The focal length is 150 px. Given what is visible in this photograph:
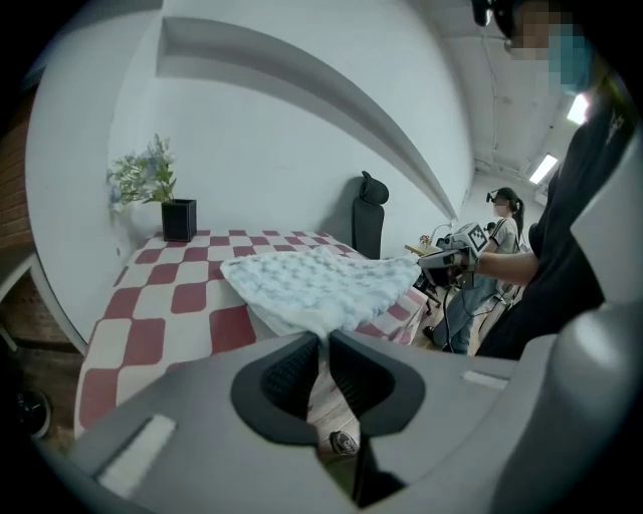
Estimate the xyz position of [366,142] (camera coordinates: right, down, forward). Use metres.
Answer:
(0.279, -0.704, 0.785)

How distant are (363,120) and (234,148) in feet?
2.40

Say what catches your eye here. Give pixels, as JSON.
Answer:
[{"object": "cloth", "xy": [311, 280]}]

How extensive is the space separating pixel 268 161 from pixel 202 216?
1.167ft

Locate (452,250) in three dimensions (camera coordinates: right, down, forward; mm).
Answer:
(323, -13, 303)

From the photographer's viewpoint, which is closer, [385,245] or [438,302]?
[385,245]

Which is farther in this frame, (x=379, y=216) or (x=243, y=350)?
(x=379, y=216)

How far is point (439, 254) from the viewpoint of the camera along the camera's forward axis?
298mm

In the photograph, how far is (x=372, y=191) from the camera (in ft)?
2.73

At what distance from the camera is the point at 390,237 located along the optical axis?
4.808 feet

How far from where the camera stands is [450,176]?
5.110 feet

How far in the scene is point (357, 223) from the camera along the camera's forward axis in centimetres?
77.5

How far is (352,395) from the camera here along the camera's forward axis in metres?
0.07

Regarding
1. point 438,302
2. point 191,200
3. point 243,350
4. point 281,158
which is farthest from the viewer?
point 438,302

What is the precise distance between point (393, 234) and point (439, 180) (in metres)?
0.85

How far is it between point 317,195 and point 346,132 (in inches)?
15.52

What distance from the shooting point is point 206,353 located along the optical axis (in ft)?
0.51

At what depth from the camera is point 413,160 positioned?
3.556 ft
